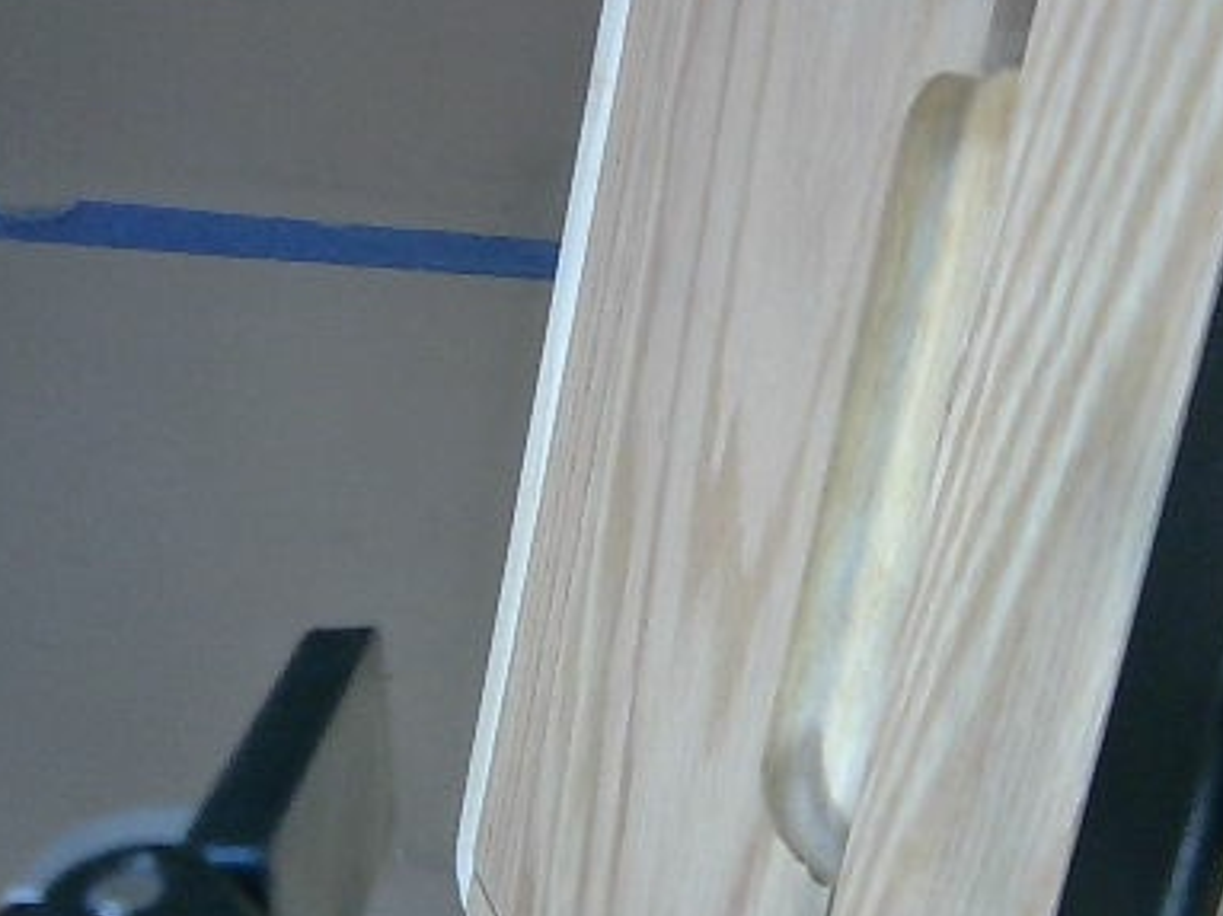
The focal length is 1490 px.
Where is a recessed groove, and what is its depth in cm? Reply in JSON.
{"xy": [908, 445], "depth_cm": 22.4}
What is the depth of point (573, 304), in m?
0.354
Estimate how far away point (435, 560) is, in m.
0.372
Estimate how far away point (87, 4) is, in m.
0.310
